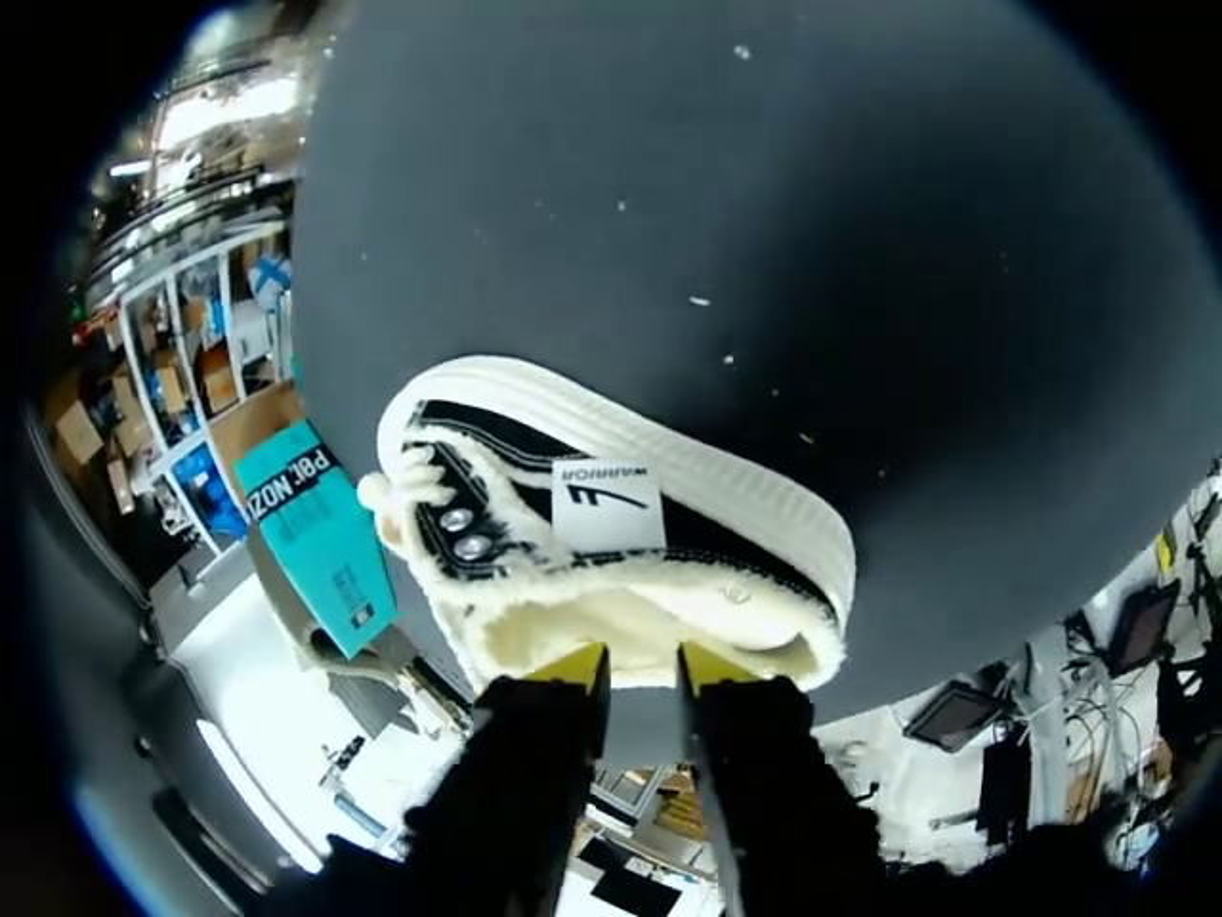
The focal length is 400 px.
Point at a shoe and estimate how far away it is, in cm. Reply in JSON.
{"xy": [749, 574], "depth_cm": 11.7}
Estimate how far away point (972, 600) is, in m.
0.124
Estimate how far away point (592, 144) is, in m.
0.109
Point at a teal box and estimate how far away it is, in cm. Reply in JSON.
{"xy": [316, 526], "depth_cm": 36.6}
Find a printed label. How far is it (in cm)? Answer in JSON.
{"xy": [604, 501], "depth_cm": 13.2}
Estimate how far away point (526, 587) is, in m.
0.105
